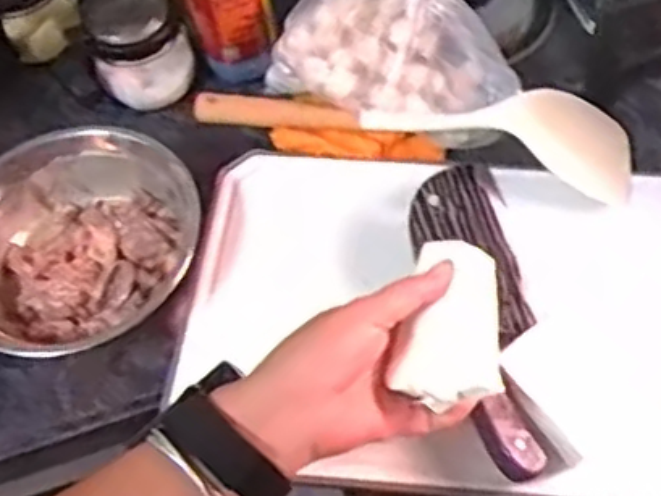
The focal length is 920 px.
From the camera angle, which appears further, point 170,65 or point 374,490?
point 170,65

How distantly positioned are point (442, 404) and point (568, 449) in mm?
128

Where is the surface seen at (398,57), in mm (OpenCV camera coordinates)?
(53, -148, 703)

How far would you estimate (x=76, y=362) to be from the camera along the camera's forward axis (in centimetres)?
65.6

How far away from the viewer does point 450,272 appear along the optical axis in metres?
0.486

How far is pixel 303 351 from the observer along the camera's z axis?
0.450m

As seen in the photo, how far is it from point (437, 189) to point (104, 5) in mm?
306

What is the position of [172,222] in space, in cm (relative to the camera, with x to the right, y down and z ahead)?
(-11.7, -2.0, 69.5)

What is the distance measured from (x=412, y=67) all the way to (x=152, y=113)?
0.727ft

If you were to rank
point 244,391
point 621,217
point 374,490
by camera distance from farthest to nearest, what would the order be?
point 621,217 > point 374,490 > point 244,391

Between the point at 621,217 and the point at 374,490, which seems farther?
the point at 621,217

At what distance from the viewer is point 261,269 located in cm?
69.4

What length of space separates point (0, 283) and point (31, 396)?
0.273 ft

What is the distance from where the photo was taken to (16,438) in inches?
25.59

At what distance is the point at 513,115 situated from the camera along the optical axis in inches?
27.07

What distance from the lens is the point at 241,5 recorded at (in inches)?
27.97

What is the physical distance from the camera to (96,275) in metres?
0.679

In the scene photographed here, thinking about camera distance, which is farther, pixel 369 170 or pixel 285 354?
pixel 369 170

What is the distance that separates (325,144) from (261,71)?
0.103m

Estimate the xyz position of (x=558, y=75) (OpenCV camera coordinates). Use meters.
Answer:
(0.194, -0.147, 0.761)

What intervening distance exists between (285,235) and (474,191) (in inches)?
5.76

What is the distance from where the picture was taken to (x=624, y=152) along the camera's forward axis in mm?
713

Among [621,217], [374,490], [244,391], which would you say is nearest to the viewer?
[244,391]
